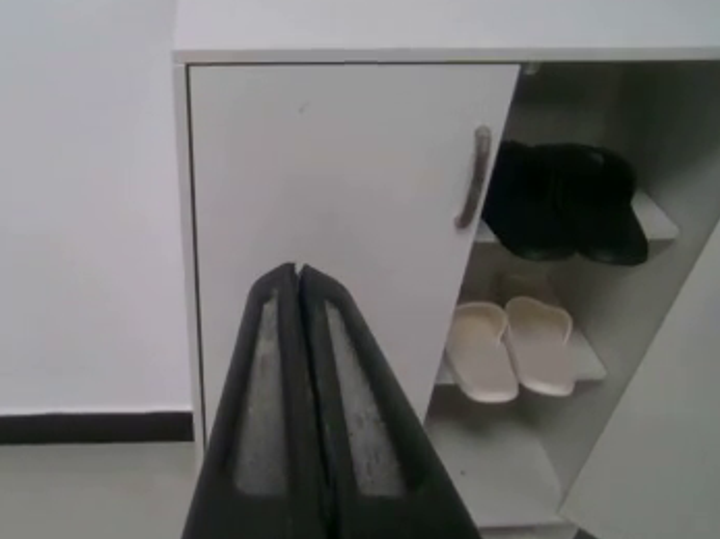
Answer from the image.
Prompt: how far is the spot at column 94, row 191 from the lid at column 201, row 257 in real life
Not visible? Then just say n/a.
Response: n/a

Prompt: Find which of the spot at column 544, row 481 and the spot at column 216, row 274 lies farther from the camera.
Response: The spot at column 544, row 481, I'd say.

Prompt: Identify the one closer to the camera: the spot at column 671, row 357 or the cabinet at column 517, row 11. Not visible? Then just say n/a.
Response: Going with the cabinet at column 517, row 11.

